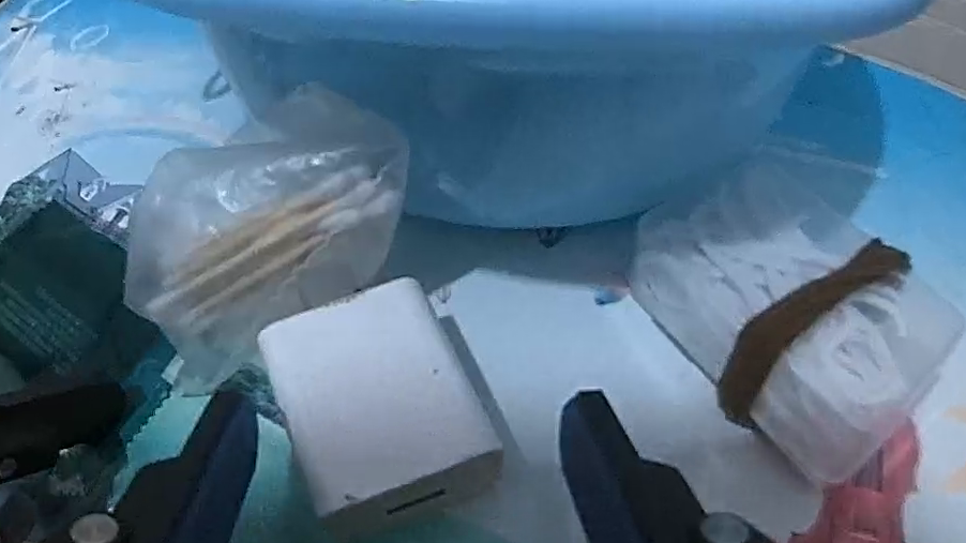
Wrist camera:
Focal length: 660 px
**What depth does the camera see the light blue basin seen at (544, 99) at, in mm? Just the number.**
124

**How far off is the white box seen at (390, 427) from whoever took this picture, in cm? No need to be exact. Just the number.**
12

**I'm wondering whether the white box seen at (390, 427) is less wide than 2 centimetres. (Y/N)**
N

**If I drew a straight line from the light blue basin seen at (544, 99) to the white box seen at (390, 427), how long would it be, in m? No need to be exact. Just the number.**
0.07

